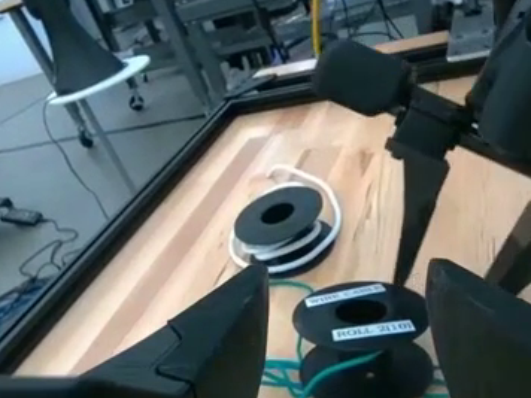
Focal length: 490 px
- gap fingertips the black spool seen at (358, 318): 136 mm
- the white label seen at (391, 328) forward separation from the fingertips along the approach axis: 89 mm
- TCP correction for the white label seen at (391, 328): right 27 mm; down 73 mm
